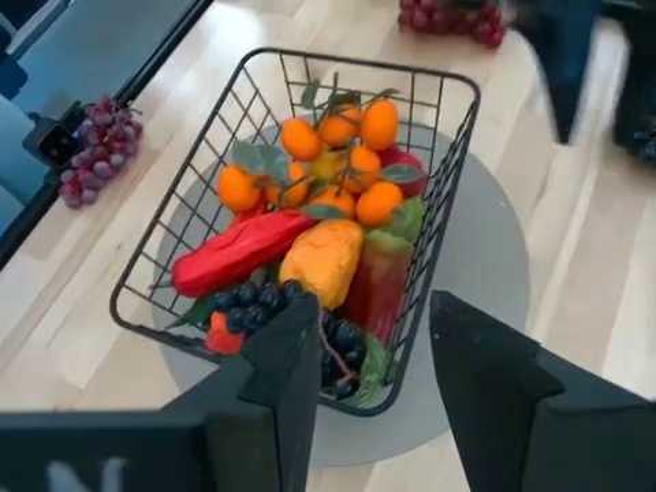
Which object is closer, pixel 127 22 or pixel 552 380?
pixel 552 380

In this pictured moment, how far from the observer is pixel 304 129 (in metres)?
0.418

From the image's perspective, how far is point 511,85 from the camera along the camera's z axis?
20.06 inches

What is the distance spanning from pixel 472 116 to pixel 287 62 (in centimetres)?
32.0

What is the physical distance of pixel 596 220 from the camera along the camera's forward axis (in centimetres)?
42.8

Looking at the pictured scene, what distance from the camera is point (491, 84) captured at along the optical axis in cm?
51.5

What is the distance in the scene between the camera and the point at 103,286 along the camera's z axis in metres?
0.481

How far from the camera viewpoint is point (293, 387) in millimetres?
69

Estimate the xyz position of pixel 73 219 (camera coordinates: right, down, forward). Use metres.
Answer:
(-0.307, -0.032, 0.526)

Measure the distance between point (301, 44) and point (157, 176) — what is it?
0.260 meters

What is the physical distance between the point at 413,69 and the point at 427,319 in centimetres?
22.3

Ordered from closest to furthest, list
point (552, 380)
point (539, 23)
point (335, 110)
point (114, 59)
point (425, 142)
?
point (552, 380), point (539, 23), point (335, 110), point (425, 142), point (114, 59)

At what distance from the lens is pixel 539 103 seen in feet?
1.622

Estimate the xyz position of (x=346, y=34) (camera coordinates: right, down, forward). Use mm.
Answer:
(24, -281, 584)

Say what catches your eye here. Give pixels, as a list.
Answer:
- black wire basket (299, 217)

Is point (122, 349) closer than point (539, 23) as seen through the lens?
No

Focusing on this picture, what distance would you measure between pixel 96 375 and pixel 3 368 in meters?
0.111

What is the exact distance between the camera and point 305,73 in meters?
0.568
